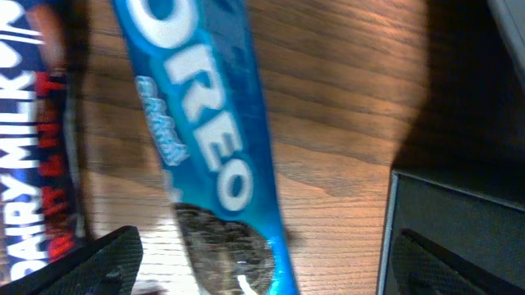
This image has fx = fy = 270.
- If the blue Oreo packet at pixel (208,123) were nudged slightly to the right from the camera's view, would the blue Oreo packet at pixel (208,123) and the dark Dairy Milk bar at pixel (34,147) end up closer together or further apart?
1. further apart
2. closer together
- 1
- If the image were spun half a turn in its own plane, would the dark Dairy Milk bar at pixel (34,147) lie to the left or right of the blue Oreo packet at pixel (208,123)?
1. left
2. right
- 2
